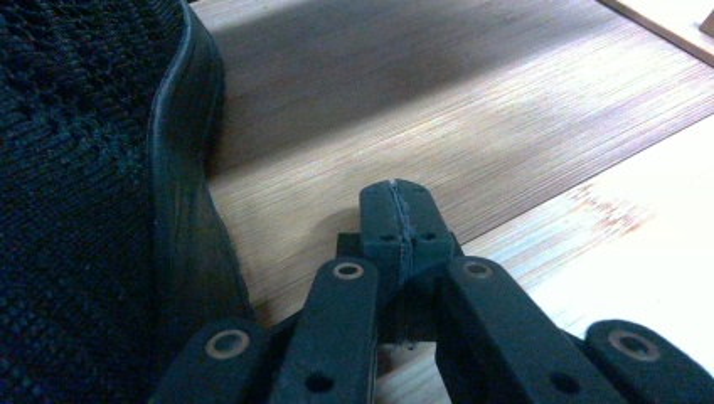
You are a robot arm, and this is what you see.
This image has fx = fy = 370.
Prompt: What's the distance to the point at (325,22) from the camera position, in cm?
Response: 17.9 centimetres

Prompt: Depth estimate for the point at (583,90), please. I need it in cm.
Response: 14.4 centimetres

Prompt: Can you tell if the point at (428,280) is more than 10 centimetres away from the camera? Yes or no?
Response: no

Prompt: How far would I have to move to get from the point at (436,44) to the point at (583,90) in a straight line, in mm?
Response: 64 millimetres

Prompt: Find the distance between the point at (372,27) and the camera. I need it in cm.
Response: 17.5 centimetres

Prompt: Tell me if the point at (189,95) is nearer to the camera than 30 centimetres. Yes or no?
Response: yes

